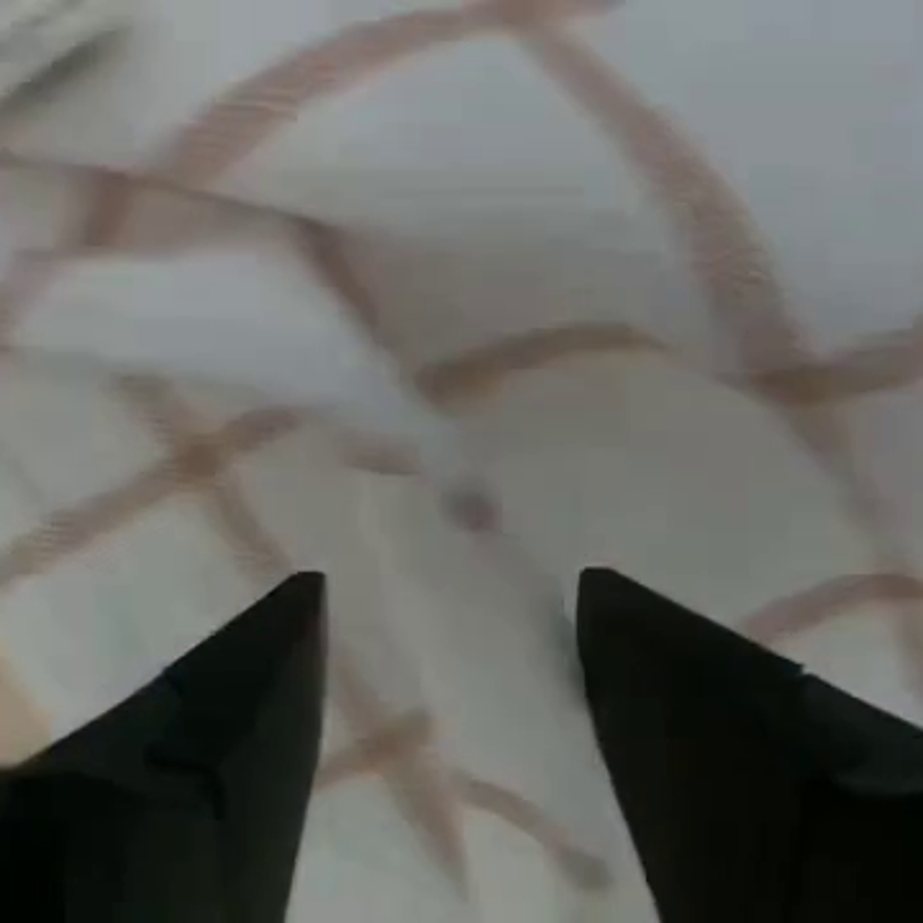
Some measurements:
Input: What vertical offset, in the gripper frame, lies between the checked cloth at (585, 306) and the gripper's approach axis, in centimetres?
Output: 3.5 up
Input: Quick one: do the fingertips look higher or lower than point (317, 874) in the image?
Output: higher
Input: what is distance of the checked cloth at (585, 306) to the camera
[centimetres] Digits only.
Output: 13.0
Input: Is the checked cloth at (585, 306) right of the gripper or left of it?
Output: right
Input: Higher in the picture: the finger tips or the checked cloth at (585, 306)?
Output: the checked cloth at (585, 306)
